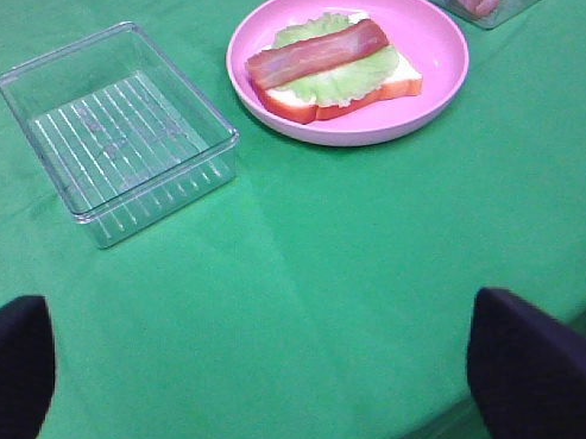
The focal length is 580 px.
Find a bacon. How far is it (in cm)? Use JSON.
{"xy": [276, 67], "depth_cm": 51.5}
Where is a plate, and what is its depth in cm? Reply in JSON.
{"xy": [418, 26], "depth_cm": 56.0}
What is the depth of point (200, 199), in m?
0.462
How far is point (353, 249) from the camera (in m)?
0.423
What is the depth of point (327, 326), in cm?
38.6
